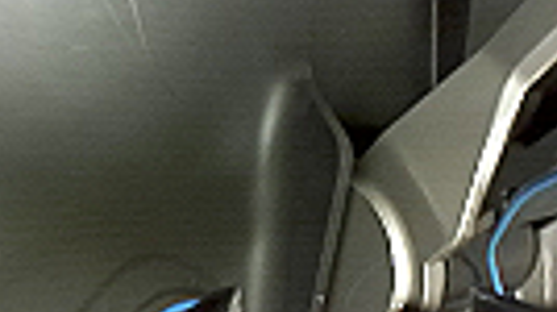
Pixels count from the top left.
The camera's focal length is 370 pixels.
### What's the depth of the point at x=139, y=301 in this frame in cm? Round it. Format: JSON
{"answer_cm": 21}

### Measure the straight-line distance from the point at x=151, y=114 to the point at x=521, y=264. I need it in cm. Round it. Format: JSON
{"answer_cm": 27}

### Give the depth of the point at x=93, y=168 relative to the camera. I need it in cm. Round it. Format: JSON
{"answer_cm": 19}

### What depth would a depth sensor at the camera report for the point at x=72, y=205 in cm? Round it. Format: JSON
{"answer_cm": 18}

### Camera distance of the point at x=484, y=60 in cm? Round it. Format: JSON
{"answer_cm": 19}

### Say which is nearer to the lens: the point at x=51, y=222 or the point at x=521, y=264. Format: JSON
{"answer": "point at x=51, y=222"}

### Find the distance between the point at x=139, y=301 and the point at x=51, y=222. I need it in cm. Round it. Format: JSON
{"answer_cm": 7}

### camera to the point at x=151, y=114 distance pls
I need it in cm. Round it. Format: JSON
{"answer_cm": 20}

